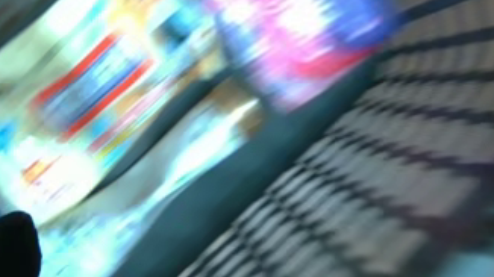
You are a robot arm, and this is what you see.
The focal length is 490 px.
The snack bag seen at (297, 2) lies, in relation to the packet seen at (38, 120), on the right side of it in the image.
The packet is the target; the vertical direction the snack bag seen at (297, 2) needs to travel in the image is down.
